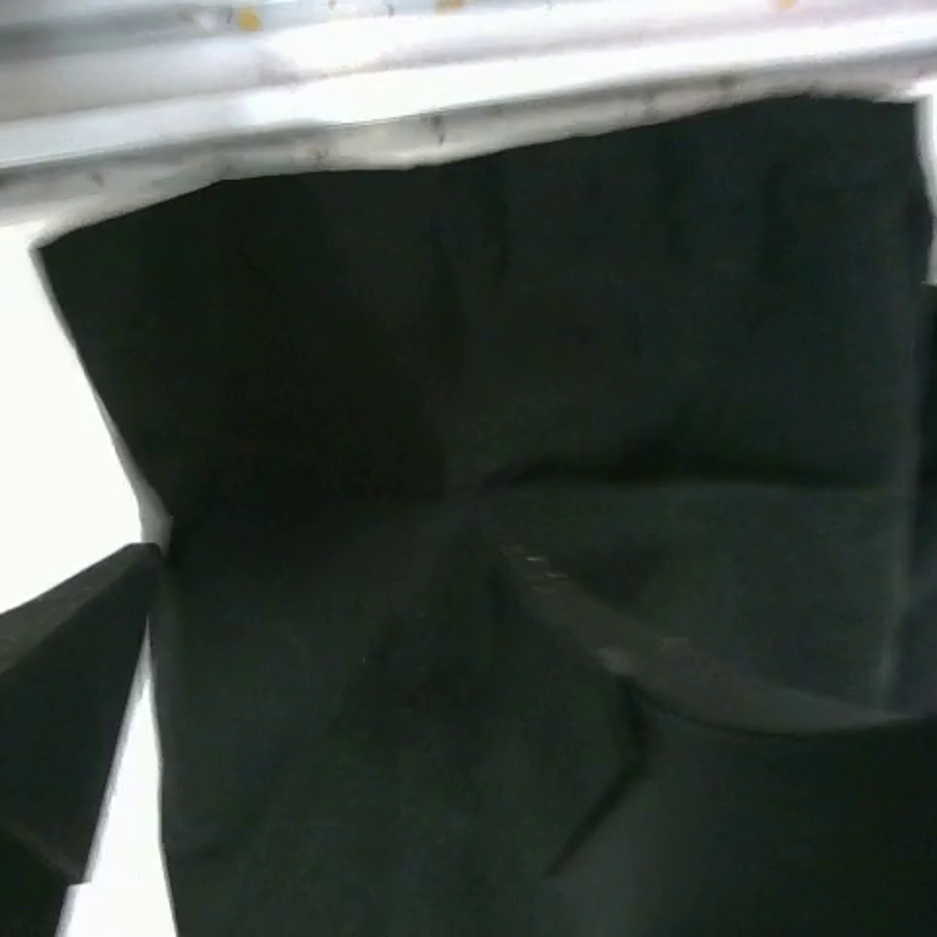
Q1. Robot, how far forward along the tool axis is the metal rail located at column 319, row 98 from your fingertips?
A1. About 11.8 centimetres.

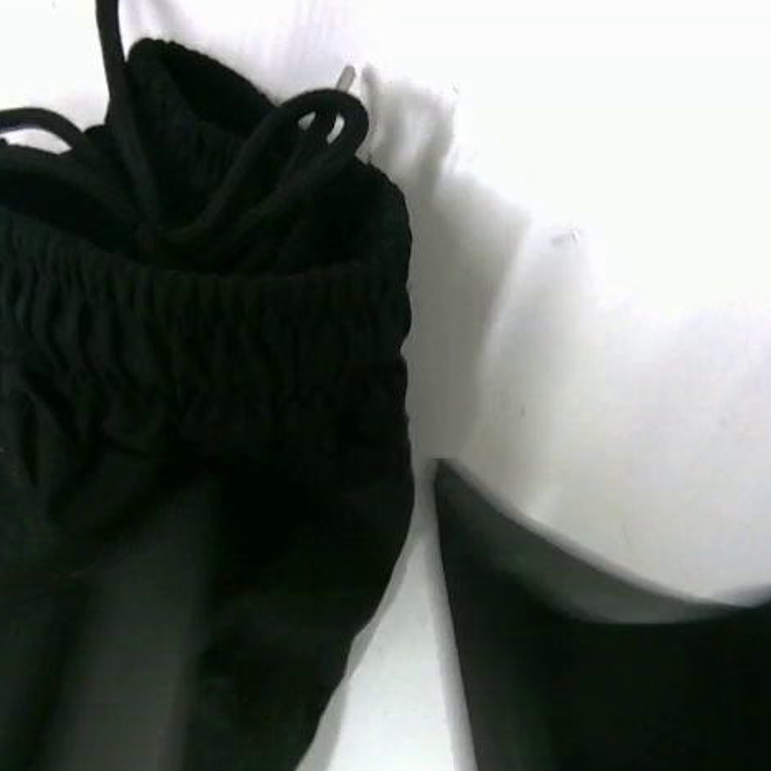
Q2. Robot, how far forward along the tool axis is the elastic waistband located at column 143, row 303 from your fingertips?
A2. About 1.0 centimetres.

